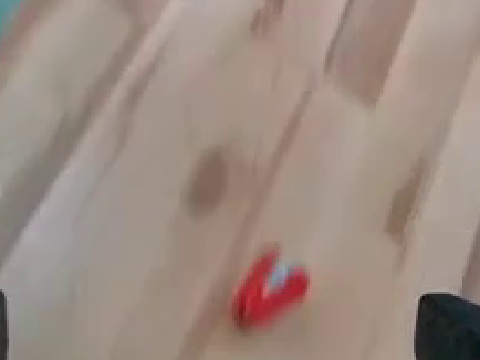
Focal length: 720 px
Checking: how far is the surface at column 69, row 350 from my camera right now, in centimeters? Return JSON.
{"answer_cm": 30.2}
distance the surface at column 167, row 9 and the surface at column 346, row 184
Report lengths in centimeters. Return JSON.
{"answer_cm": 13.6}
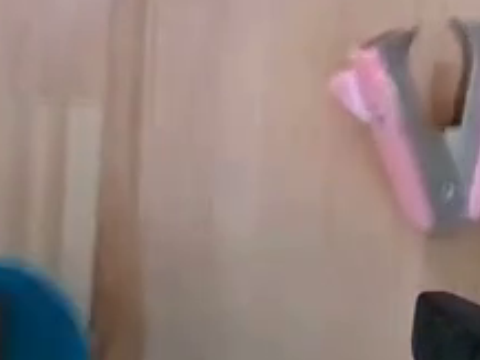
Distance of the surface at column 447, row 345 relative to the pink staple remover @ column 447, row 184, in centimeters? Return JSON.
{"answer_cm": 11.1}
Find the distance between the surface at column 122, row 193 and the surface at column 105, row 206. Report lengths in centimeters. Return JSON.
{"answer_cm": 0.6}
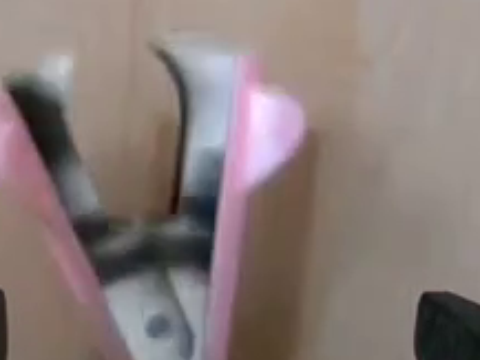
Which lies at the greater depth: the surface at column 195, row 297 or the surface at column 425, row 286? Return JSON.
{"answer": "surface at column 425, row 286"}
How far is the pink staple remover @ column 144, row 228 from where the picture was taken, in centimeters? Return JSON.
{"answer_cm": 11.5}
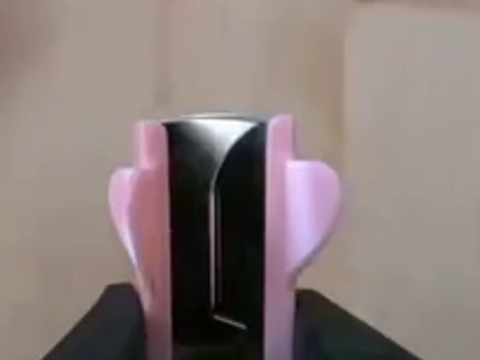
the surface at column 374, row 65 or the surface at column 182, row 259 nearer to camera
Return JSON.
{"answer": "surface at column 182, row 259"}
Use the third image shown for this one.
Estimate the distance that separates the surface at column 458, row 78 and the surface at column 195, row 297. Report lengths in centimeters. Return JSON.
{"answer_cm": 7.5}
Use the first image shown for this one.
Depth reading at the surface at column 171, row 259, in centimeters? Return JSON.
{"answer_cm": 33.9}
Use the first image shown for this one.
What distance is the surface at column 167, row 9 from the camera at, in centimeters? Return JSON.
{"answer_cm": 38.4}
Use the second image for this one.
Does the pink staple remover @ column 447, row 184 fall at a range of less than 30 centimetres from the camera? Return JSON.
{"answer": true}
